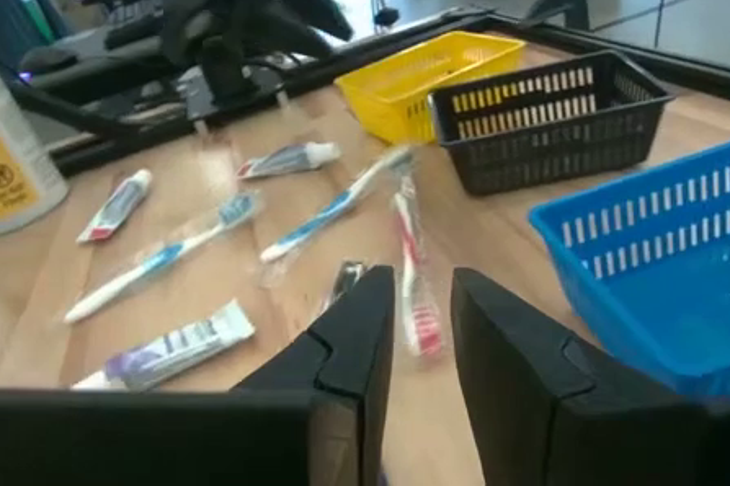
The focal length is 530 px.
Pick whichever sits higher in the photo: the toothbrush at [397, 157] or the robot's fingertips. The toothbrush at [397, 157]
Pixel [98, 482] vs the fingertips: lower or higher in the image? Lower
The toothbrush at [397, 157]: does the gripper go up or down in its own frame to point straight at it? Down
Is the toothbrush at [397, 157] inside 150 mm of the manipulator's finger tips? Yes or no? No
